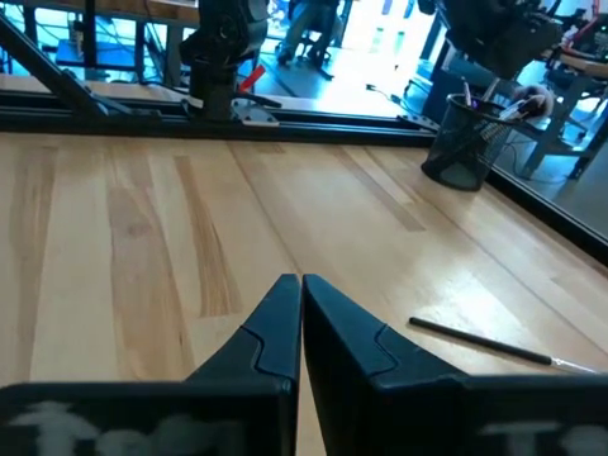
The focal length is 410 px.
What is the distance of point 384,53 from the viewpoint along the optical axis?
178.35 inches

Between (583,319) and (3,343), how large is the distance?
17.10 inches

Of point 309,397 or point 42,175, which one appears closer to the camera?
point 309,397

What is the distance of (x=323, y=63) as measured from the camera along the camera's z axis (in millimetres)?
4185

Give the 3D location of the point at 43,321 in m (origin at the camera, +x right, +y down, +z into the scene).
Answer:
(-0.155, 0.056, 0.233)

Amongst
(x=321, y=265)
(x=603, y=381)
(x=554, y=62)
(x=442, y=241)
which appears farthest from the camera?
(x=554, y=62)

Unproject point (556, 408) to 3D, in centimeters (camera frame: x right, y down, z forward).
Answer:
(2.2, 1.5, 3.7)

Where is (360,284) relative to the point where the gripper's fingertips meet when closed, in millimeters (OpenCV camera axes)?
(43, 28, 227)

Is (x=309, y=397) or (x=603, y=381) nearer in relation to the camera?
(x=603, y=381)

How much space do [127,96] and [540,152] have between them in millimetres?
3177

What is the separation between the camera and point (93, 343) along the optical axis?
22.9cm

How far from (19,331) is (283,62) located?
13.680ft

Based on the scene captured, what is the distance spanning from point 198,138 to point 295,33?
3907 millimetres

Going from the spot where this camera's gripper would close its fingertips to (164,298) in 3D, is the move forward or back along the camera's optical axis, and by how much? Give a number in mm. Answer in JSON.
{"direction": "forward", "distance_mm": 162}

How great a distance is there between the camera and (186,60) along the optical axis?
1.505 feet

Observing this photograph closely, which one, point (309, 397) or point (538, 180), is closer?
point (309, 397)

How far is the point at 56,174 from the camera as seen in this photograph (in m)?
0.357

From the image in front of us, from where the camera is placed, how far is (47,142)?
0.399m

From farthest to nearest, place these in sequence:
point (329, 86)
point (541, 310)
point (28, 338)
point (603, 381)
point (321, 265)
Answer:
point (329, 86) → point (541, 310) → point (321, 265) → point (28, 338) → point (603, 381)

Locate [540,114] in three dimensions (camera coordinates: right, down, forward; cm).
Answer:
(27.5, -13.3, 50.4)

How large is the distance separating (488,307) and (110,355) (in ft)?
0.953

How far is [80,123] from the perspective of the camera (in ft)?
1.387

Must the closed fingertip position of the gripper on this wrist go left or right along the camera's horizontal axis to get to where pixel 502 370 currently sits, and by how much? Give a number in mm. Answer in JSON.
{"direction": "right", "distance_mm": 135}

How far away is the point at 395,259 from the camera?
1.241 ft

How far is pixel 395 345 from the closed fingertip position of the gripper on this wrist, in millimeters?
43

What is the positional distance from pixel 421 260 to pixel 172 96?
389 millimetres

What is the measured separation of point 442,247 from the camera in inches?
16.35
